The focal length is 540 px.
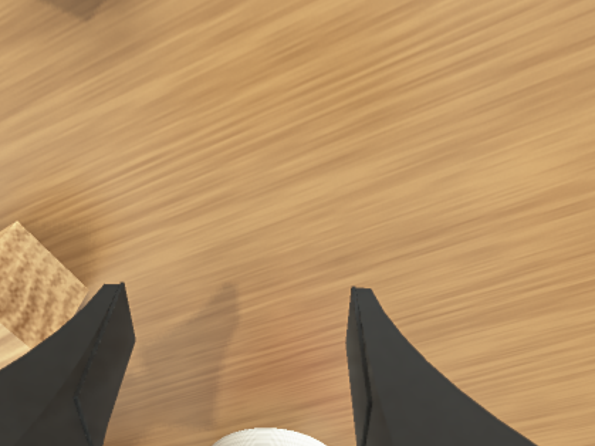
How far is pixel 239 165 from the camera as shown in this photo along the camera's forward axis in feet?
0.512

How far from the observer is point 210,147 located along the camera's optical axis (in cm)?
15.4

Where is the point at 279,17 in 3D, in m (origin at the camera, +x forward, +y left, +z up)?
(0.133, 0.005, 0.051)

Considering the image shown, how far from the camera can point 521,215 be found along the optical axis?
159 millimetres

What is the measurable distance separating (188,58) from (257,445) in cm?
15.1

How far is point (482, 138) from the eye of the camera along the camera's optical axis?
14.7 centimetres

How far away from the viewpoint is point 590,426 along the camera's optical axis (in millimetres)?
207

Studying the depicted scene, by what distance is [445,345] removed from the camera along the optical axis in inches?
7.46

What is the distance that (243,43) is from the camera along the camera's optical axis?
0.137 meters

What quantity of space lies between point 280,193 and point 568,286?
0.096 m

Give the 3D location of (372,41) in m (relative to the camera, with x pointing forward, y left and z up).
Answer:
(0.135, -0.019, 0.045)

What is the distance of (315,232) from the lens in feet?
0.548

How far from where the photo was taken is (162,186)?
0.162 meters

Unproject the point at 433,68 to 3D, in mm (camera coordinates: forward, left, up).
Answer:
(138, -35, 39)
